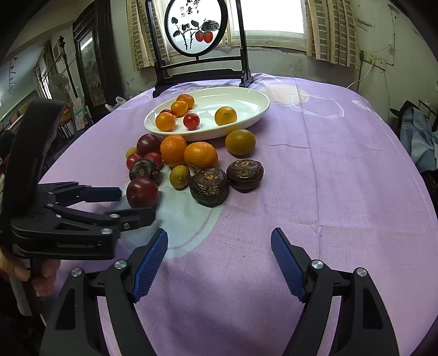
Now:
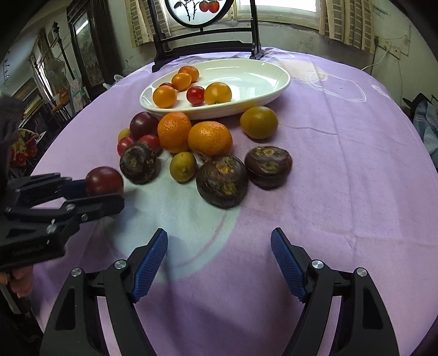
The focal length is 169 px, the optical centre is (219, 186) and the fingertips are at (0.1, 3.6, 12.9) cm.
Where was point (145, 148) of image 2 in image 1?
[151, 162]
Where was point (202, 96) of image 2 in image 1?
[196, 121]
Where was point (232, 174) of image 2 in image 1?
[216, 179]
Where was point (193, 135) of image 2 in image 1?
[188, 152]
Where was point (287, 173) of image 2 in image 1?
[259, 179]
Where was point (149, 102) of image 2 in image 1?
[152, 126]
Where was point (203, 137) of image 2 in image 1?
[195, 154]
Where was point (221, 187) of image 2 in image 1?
[207, 189]
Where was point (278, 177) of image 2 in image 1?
[251, 181]
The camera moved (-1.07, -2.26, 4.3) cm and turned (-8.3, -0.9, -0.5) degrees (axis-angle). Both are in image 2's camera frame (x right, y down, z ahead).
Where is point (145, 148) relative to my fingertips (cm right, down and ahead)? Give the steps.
Match in image 1: (151, 162)
Lens distortion: too large to triangulate
Estimated depth: about 15.4 cm
Right of the camera: about -7.4 cm
Down from the camera: about -3.8 cm
Offset = (right, down, depth) - fingertips = (-7.4, -3.8, 15.4) - (0.1, 3.6, 12.9) = (-7.5, -7.4, 2.5) cm
Is that point where the fingertips would close? no
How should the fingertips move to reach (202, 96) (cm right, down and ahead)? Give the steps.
Match in image 1: (196, 121)
Lens distortion: too large to triangulate
Estimated depth: about 21.3 cm
Right of the camera: about -2.5 cm
Down from the camera: about -12.7 cm
Offset = (right, down, depth) - fingertips = (-2.5, -12.7, 21.3) - (0.1, 3.6, 12.9) = (-2.6, -16.3, 8.4) cm
Is that point where the fingertips would close? no
